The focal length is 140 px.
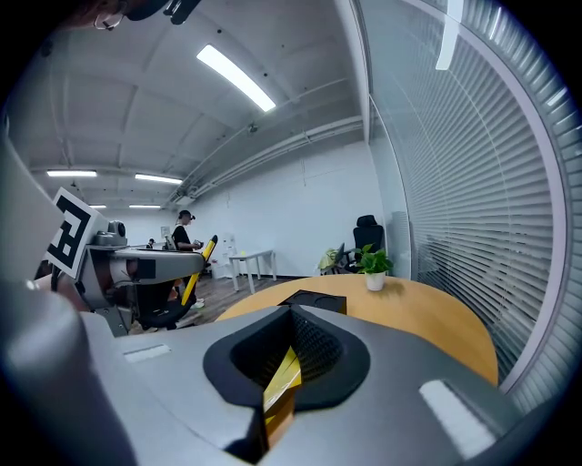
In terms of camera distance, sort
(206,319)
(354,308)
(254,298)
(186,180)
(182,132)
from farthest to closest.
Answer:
(186,180) → (182,132) → (206,319) → (254,298) → (354,308)

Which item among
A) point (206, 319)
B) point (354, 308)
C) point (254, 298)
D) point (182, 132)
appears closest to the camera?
point (354, 308)

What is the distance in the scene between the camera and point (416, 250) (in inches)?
32.83

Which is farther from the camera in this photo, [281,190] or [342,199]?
[281,190]

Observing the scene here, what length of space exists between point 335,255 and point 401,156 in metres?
1.606

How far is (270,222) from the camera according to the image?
321.6 cm

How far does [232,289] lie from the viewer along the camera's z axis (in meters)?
2.765

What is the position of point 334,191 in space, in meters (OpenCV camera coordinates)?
(0.827, -0.823, 2.520)

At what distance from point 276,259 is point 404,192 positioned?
9.105ft

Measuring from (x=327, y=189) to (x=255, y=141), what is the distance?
7.228 ft

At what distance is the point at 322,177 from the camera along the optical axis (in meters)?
2.604

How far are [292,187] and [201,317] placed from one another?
2.939m

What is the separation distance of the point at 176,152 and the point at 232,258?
335.2cm

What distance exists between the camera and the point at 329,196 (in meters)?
2.568

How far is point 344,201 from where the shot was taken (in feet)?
8.038

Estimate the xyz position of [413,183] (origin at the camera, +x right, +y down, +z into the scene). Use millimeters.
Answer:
(860, -359, 747)

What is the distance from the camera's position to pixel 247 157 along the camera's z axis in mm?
3273

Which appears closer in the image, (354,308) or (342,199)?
(354,308)

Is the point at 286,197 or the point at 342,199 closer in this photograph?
the point at 342,199

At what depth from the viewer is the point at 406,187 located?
0.890 meters

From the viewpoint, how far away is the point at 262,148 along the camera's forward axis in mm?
3059

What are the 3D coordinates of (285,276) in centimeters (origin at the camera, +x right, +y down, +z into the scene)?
(-12.2, 98.1, 313.0)

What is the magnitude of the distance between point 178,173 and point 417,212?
5833 mm
